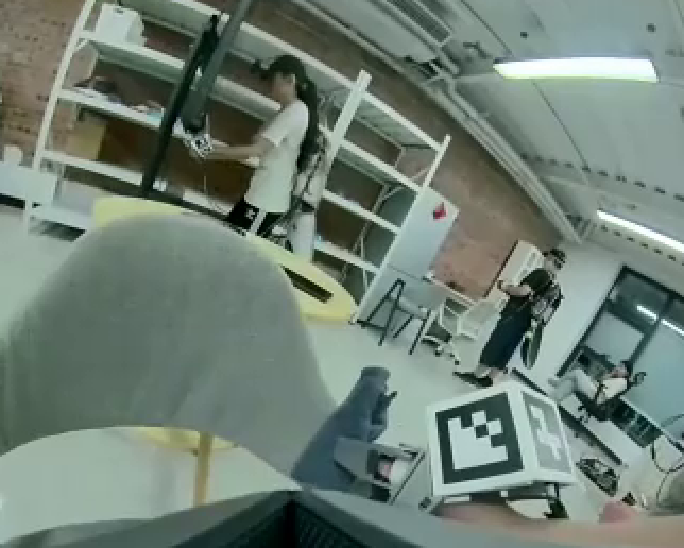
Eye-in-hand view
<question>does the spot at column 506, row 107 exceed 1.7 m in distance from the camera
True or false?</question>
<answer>true</answer>
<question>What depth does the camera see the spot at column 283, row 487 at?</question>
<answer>approx. 0.94 m</answer>
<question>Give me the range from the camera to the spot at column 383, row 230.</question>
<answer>approx. 3.28 m</answer>
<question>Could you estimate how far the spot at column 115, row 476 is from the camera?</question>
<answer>approx. 0.66 m</answer>
